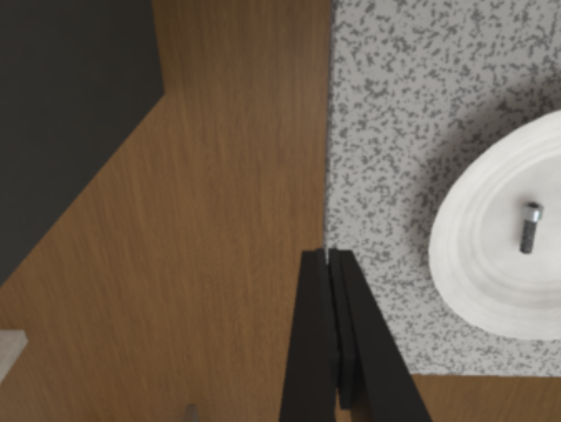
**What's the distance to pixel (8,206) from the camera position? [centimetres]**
Approximately 52.9 cm.

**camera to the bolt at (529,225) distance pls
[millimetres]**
Roughly 296 mm.

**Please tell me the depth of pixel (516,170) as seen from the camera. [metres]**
I'd estimate 0.285 m.

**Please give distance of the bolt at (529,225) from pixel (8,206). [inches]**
My estimate is 20.9 in.

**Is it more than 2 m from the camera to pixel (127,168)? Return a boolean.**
False

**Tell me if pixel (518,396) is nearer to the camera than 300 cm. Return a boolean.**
True

